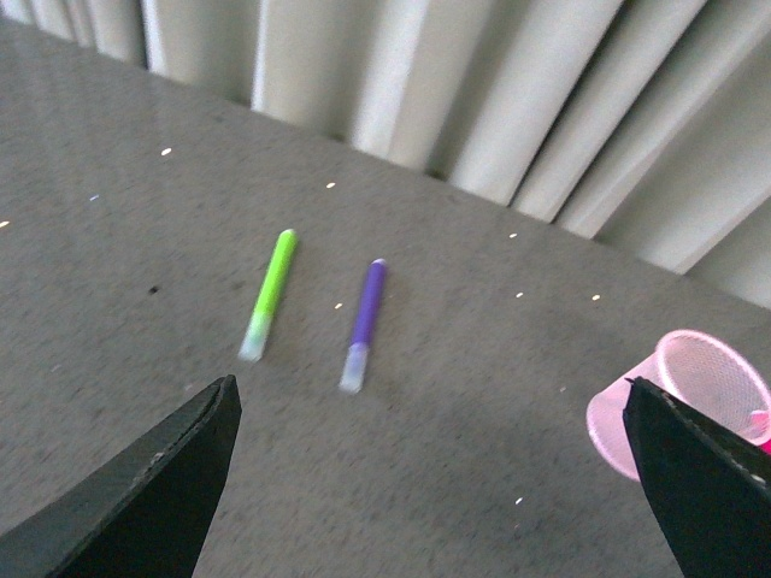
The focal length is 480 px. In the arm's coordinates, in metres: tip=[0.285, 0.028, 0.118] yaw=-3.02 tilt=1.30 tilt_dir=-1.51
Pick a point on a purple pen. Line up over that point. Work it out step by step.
Purple pen: pixel (365, 323)
Where the gripper would land: below the image
Gap right in the image ≈ 0.027 m
Gap up in the image ≈ 0.205 m
Image right, in the arm's axes = (cos(yaw), sin(yaw)) = (cos(-3.02), sin(-3.02)) = (-0.993, -0.121)
Image up, in the arm's axes = (-sin(yaw), cos(yaw)) = (0.121, -0.993)
Move = gap right * image right + gap up * image up = 0.027 * (-0.993, -0.121) + 0.205 * (0.121, -0.993) = (-0.002, -0.207) m
Target = tip + move = (0.285, 0.028) + (-0.002, -0.207) = (0.283, -0.179) m
Length of the move = sqrt((-0.002)^2 + (-0.207)^2) = 0.207 m
Lined up to begin with (within 0.02 m)? 0.207 >= 0.02, so no
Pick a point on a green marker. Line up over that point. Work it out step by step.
Green marker: pixel (269, 293)
Where the gripper would land: below the image
Gap right in the image ≈ -0.053 m
Gap up in the image ≈ 0.215 m
Image right, in the arm's axes = (cos(yaw), sin(yaw)) = (cos(-3.02), sin(-3.02)) = (-0.993, -0.121)
Image up, in the arm's axes = (-sin(yaw), cos(yaw)) = (0.121, -0.993)
Move = gap right * image right + gap up * image up = -0.053 * (-0.993, -0.121) + 0.215 * (0.121, -0.993) = (0.079, -0.207) m
Target = tip + move = (0.285, 0.028) + (0.079, -0.207) = (0.364, -0.179) m
Length of the move = sqrt(0.079^2 + (-0.207)^2) = 0.222 m
Lined up to begin with (within 0.02 m)? 0.222 >= 0.02, so no
